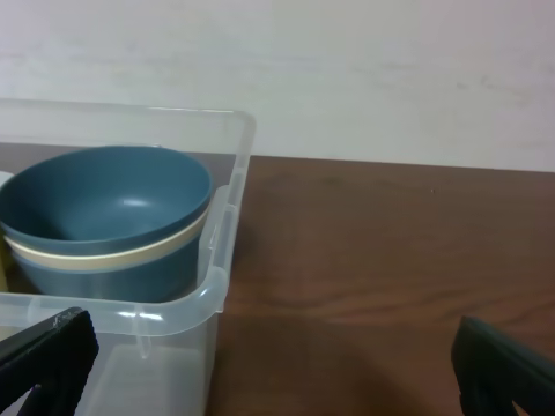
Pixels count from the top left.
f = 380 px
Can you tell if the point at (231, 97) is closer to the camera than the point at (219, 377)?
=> nope
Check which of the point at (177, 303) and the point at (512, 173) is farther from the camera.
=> point at (512, 173)
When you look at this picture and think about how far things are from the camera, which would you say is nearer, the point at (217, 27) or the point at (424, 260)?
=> point at (424, 260)
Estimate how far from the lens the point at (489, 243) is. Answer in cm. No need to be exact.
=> 44
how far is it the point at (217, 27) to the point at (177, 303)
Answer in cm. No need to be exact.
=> 45
